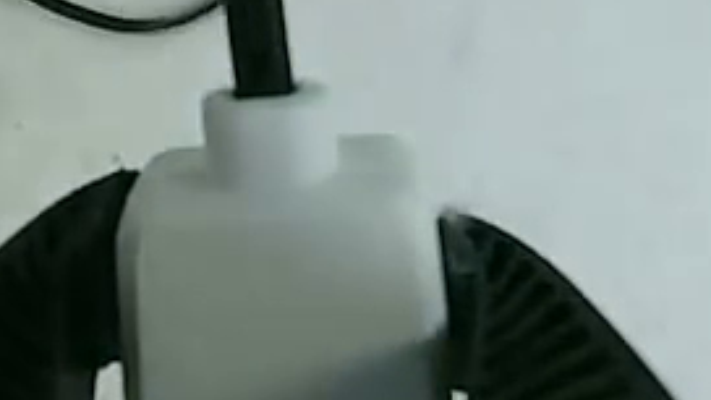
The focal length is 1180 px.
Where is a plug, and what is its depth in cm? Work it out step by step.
Position in the image: (275, 247)
Edge pixels: (128, 390), (441, 372)
Size in pixels = √((441 − 128)² + (390 − 372)²) = 314 px
True size ≈ 3.1 cm
Depth = focal length × true size ÷ size in pixels = 1180 × 3.1 ÷ 314 = 11.6 cm
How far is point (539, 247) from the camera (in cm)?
29.7
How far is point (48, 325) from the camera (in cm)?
10.9
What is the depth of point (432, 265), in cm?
11.8
